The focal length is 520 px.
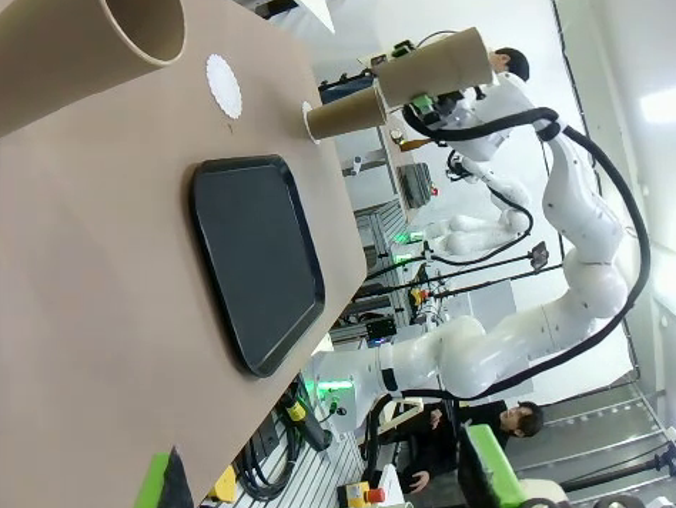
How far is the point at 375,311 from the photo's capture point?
2736 millimetres

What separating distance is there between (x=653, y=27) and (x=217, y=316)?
138.64 inches

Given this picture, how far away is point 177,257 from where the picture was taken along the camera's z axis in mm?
497

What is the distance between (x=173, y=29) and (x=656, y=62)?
143.34 inches

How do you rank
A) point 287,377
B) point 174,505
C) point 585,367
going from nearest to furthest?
1. point 174,505
2. point 287,377
3. point 585,367

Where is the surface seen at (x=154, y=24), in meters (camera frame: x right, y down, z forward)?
(-0.104, -0.131, 0.263)

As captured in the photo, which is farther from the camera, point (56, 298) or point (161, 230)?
point (161, 230)

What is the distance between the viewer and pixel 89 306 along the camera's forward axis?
1.166ft

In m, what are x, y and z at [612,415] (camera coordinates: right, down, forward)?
(2.505, 1.464, 4.103)

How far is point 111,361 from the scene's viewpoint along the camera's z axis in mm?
365

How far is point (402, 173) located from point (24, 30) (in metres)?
2.57

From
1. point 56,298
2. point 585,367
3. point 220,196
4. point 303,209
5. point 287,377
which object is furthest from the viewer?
point 585,367

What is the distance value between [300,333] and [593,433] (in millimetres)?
4183

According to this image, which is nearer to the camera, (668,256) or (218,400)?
(218,400)

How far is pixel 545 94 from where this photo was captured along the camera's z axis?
320.0 centimetres

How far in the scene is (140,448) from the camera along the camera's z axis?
1.209 ft

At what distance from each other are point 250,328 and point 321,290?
11.89 inches

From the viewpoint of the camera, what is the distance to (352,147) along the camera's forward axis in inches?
107.35

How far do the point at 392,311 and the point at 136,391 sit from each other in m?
2.42

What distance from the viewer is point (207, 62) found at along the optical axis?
67.2cm

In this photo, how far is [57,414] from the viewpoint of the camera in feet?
0.97

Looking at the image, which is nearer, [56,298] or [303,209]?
[56,298]

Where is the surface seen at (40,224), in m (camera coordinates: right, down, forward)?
(-0.207, -0.021, 0.320)
